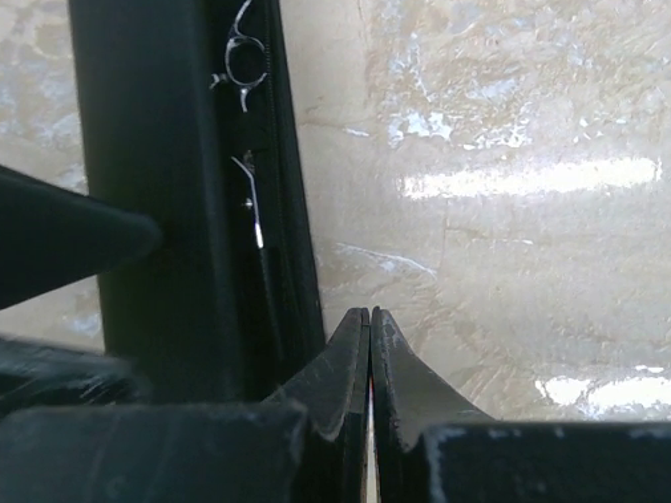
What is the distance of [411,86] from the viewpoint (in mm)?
242

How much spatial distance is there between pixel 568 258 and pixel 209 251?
0.498 ft

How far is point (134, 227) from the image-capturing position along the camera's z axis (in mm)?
206

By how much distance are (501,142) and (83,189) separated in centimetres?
21.7

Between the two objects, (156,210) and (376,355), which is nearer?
(376,355)

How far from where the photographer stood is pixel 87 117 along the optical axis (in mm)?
256

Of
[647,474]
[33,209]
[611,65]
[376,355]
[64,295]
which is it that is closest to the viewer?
[647,474]

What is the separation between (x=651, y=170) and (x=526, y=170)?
0.172 ft

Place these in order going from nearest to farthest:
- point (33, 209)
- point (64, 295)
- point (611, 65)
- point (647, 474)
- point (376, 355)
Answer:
1. point (647, 474)
2. point (376, 355)
3. point (33, 209)
4. point (611, 65)
5. point (64, 295)

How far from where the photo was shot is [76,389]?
121mm

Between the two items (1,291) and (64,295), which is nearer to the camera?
(1,291)

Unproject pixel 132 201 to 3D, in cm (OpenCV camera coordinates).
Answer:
(-8.8, -2.2, 23.3)

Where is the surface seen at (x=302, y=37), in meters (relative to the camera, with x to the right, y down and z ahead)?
(-0.016, -0.104, 0.257)

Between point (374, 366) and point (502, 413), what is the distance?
0.155 meters

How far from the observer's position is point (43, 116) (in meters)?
0.295

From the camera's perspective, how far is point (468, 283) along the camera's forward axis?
0.769 ft

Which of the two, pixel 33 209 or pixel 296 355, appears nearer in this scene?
pixel 33 209

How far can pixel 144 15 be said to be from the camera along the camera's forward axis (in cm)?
21.9

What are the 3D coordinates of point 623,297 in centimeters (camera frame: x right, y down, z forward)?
(12.5, 2.0, 21.7)

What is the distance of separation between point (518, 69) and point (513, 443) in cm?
23.1

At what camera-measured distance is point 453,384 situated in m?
0.235

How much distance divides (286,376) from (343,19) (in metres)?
0.172

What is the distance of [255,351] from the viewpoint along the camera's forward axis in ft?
0.810
